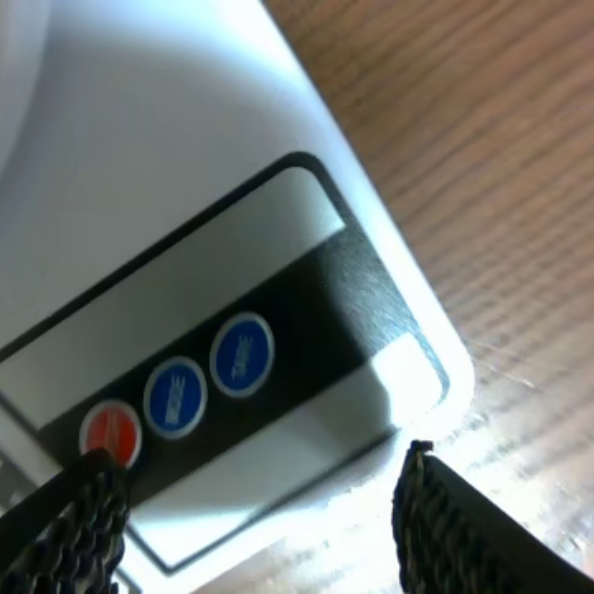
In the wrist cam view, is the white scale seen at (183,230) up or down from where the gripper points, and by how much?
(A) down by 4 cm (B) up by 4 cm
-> (B) up by 4 cm
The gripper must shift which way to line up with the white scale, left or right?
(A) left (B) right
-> (A) left
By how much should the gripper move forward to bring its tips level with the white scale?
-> 1 cm.
